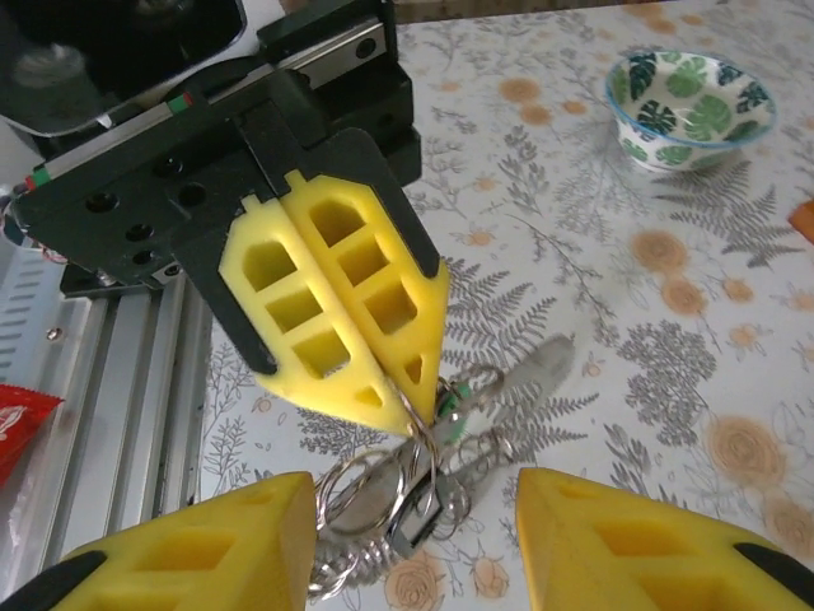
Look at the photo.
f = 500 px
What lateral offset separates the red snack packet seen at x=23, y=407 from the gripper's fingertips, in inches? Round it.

left 9in

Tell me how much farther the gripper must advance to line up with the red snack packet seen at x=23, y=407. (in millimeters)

approx. 162mm

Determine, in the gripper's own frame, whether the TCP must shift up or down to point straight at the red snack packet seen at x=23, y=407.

down

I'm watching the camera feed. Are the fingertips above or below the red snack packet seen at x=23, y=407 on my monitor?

below

